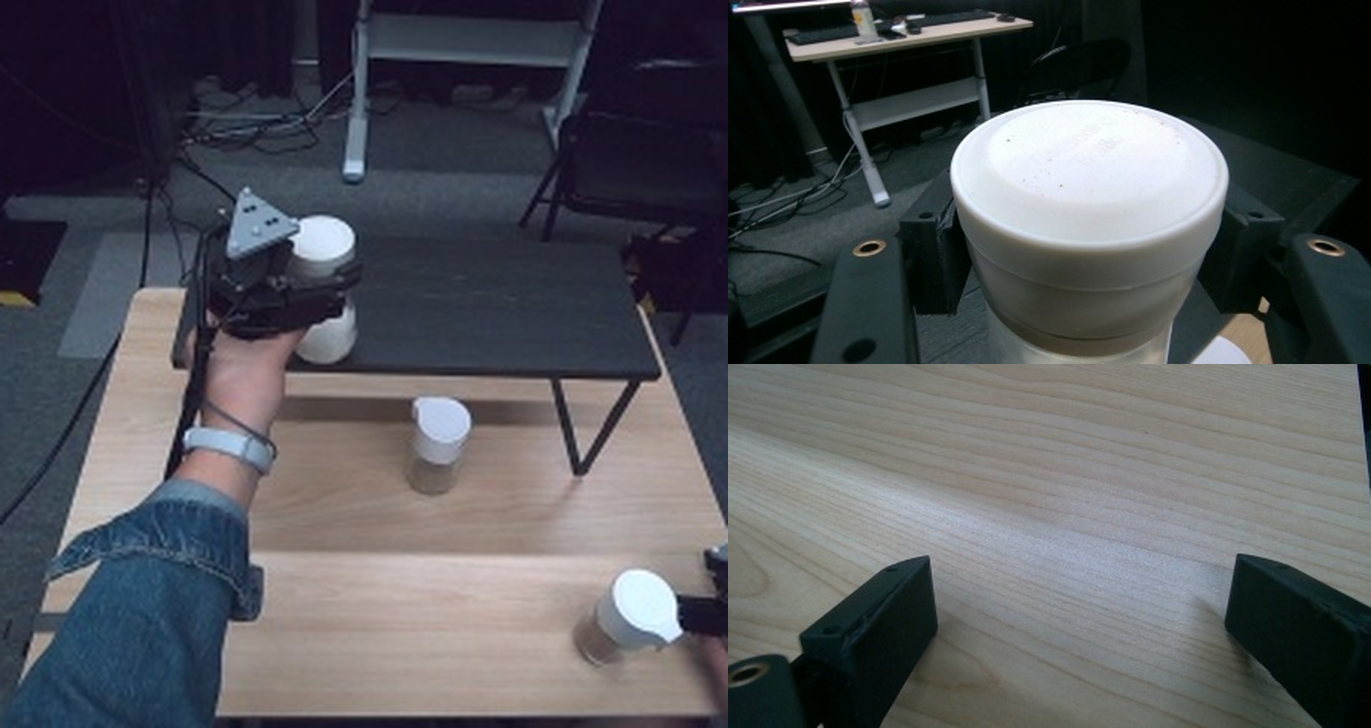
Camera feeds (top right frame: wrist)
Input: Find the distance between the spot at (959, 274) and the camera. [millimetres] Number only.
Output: 85
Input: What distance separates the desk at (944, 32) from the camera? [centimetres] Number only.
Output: 149.3
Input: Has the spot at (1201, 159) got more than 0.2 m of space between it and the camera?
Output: Nope
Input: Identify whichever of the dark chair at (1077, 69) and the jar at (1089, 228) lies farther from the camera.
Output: dark chair
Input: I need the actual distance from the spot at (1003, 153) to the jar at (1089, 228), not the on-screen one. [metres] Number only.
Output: 0.030
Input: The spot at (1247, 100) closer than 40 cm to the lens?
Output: Nope
